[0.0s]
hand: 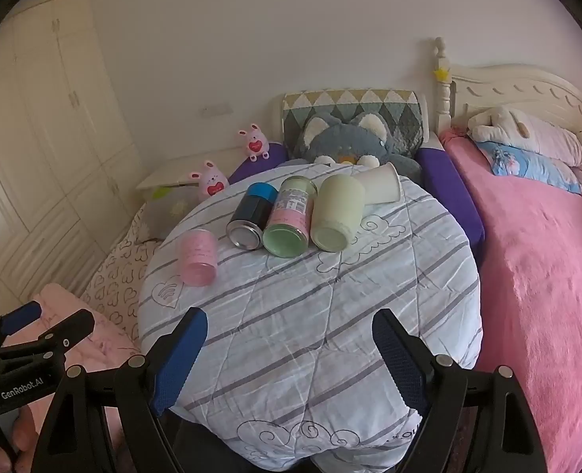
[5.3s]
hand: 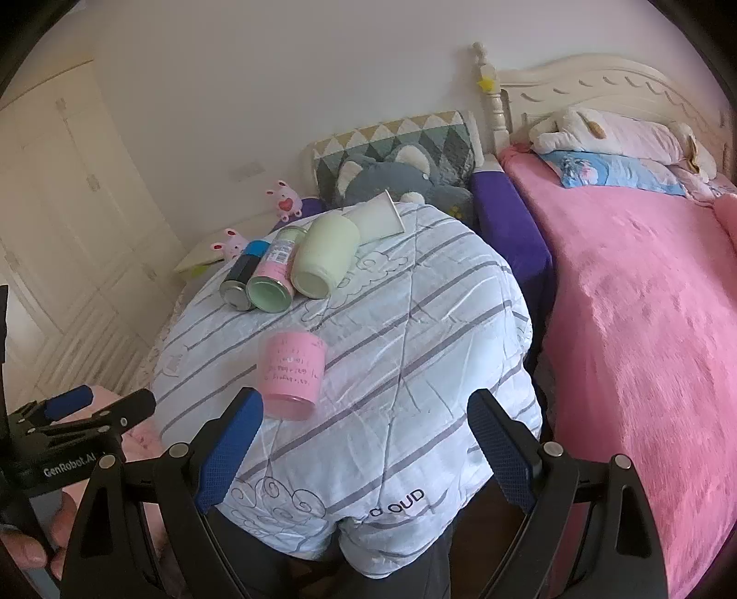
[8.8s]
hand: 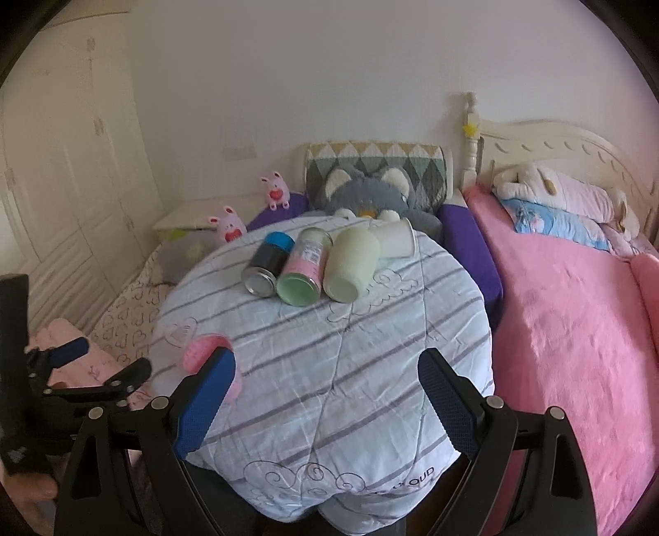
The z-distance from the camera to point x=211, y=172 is 1514 mm.
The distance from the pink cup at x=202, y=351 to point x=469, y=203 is 1186 mm.
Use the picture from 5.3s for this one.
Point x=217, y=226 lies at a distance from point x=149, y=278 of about 659 mm.
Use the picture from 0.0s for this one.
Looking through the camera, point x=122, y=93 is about 1371 mm away.
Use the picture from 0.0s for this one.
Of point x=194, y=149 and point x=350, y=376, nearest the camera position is point x=350, y=376.
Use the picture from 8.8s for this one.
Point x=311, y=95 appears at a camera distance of 1058 mm.
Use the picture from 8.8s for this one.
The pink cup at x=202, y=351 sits 257 mm from the camera.
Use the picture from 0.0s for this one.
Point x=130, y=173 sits 1727 mm from the camera.
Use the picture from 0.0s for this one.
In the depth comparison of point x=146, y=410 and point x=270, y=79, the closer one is point x=146, y=410.
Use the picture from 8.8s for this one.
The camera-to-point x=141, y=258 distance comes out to 1679 mm.
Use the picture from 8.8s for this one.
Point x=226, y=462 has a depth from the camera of 213 mm.
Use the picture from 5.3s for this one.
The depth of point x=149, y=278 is 1624 mm.
